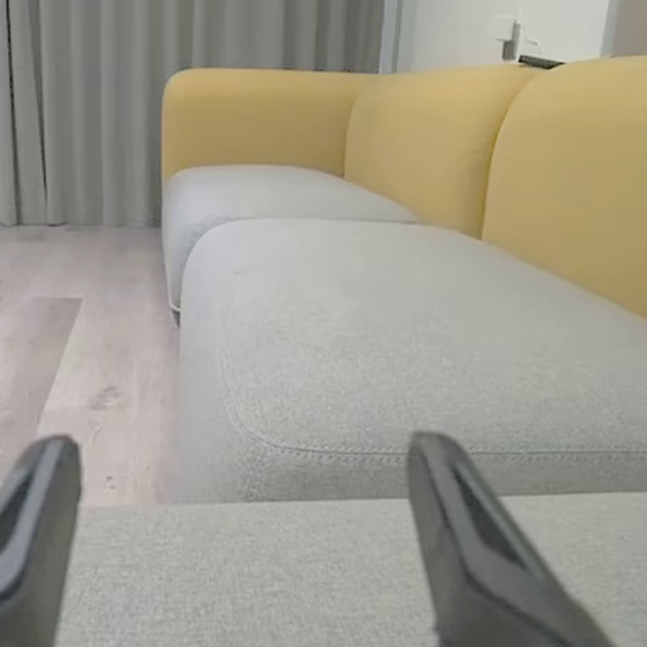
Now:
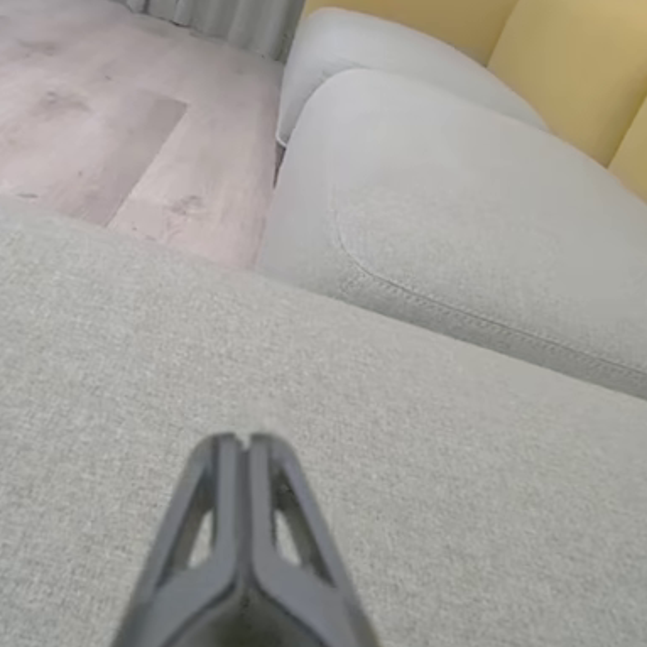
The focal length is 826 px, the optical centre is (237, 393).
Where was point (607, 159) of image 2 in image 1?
[478, 232]
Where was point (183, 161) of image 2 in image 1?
[89, 356]
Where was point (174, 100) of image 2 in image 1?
[67, 298]
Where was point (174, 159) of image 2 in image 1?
[80, 357]
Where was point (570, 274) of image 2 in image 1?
[471, 375]
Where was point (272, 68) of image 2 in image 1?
[152, 236]
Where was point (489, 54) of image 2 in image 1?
[342, 166]
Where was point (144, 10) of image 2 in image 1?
[18, 222]
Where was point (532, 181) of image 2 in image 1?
[410, 285]
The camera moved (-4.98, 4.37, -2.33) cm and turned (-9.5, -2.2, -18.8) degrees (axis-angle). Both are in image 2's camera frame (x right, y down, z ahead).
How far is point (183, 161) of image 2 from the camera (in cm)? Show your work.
In image 1: (89, 356)
Lens distortion: small
With the camera's turn undone = (89, 356) rotated by (9.5, 2.2, 18.8) degrees = (160, 178)
Parallax in x = 160 - 183 = -23 px
Pixels from centre = 160 - 237 = -77 px
Depth = (focal length · move right - pixels from centre · move ahead) / parallax = (826 · (-4.98) - (-77) · (-2.33)) / (-23) = (-4113.48 - 179.41) / (-23) = -4292.89 / (-23) = 186.6 cm
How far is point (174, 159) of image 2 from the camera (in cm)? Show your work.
In image 1: (80, 357)
Lens distortion: small
With the camera's turn undone = (80, 357) rotated by (9.5, 2.2, 18.8) degrees = (151, 176)
Parallax in x = 151 - 174 = -23 px
Pixels from centre = 151 - 237 = -86 px
Depth = (focal length · move right - pixels from centre · move ahead) / parallax = (826 · (-4.98) - (-86) · (-2.33)) / (-23) = (-4113.48 - 200.38) / (-23) = -4313.86 / (-23) = 187.6 cm
